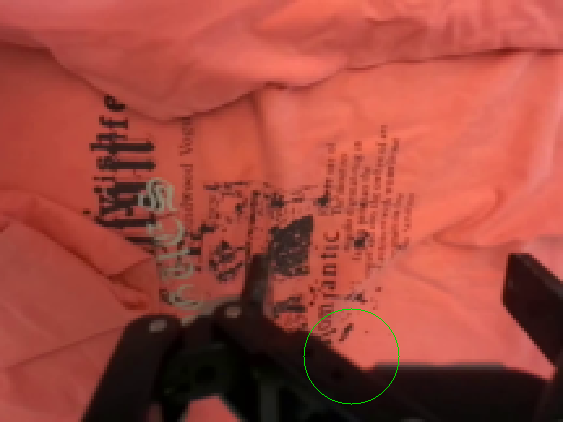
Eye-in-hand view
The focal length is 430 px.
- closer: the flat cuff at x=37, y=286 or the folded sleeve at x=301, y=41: The folded sleeve
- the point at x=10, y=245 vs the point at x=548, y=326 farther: The point at x=10, y=245
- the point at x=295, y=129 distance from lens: 281 millimeters
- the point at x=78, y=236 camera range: 300 millimeters
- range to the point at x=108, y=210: 297 millimeters
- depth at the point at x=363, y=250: 314 millimeters
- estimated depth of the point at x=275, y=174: 289 millimeters
